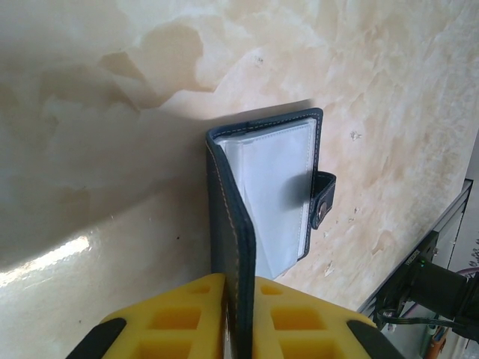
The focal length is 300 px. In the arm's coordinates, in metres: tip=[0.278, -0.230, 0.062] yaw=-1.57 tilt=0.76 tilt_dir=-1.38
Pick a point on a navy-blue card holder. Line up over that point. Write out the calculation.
Navy-blue card holder: pixel (278, 187)
Where the gripper would land: (160, 234)
Offset right in the image: about 0.063 m
Offset up in the image: about 0.011 m
Image right, in the arm's axes = (cos(yaw), sin(yaw)) = (cos(-1.57), sin(-1.57)) = (0.001, -1.000)
Image up, in the arm's axes = (-sin(yaw), cos(yaw)) = (1.000, 0.001)
Move = offset right * image right + offset up * image up = 0.063 * (0.001, -1.000) + 0.011 * (1.000, 0.001) = (0.011, -0.063) m
Target = tip + move = (0.278, -0.230) + (0.011, -0.063) = (0.289, -0.293) m
Length of the move = sqrt(0.011^2 + (-0.063)^2) = 0.064 m
Already lined up (within 0.02 m)? 0.064 >= 0.02, so no
